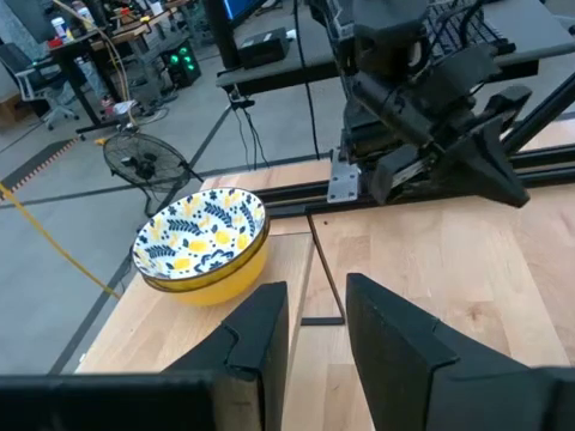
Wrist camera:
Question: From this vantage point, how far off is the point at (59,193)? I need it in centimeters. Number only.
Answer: 314.9

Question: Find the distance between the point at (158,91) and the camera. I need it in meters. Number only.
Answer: 4.286

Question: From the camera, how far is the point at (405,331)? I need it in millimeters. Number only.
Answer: 71

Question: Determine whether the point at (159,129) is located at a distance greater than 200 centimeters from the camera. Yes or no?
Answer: yes

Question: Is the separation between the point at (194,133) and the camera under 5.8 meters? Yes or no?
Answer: yes

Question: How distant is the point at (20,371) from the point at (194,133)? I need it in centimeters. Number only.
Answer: 221.4

